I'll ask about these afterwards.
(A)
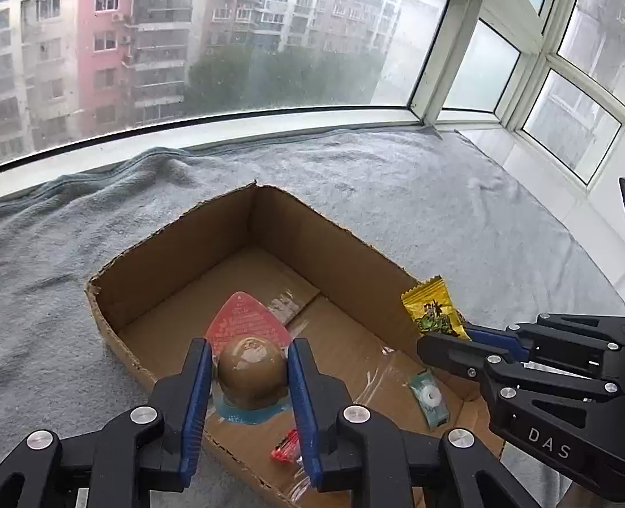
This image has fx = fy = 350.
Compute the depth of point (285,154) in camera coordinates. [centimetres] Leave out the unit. 44.7
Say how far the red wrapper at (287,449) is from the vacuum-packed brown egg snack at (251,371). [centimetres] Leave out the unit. 11.2
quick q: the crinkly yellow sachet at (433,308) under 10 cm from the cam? No.
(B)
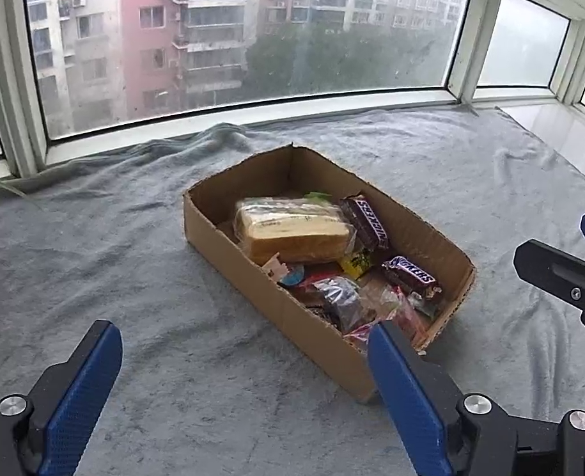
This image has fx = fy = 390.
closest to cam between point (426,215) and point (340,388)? point (340,388)
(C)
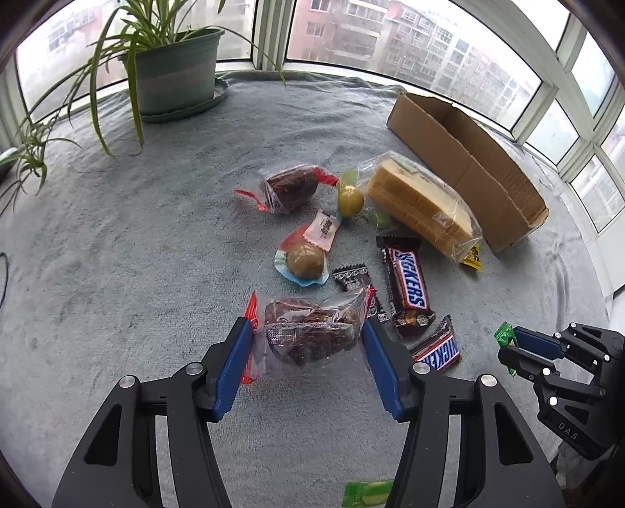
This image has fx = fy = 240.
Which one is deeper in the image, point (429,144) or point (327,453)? point (429,144)
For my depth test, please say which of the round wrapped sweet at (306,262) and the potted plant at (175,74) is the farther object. potted plant
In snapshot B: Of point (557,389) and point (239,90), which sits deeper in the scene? point (239,90)
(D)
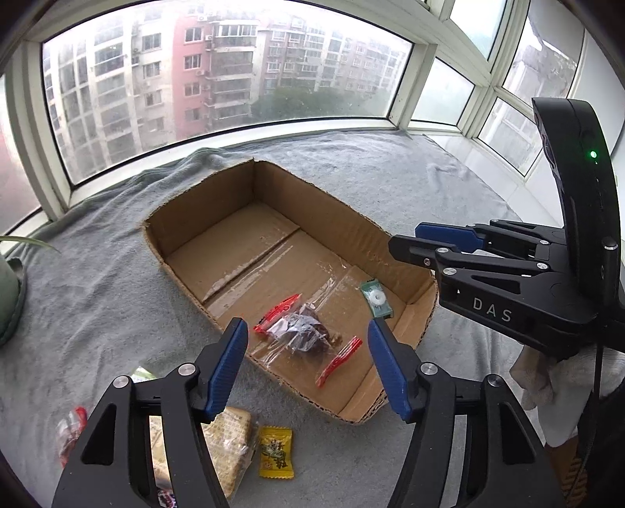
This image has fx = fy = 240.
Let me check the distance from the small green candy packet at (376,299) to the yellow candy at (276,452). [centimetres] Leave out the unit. 17.7
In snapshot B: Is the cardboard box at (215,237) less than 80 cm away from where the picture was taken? Yes.
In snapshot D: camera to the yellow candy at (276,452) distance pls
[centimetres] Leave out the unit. 14.5
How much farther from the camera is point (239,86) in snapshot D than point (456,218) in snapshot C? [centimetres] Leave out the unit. 17.9
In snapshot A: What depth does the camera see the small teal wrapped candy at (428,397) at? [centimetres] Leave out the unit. 24.1
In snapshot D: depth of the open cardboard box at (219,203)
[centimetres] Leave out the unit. 26.7
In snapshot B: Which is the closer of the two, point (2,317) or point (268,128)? point (2,317)
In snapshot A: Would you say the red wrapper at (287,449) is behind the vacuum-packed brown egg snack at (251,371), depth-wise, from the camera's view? Yes.
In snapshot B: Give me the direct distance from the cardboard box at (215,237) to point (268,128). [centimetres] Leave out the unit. 31.1
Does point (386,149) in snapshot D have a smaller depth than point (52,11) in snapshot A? No.
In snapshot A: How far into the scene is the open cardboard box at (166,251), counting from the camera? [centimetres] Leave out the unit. 21.9
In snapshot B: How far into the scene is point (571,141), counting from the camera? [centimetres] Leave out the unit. 86.0
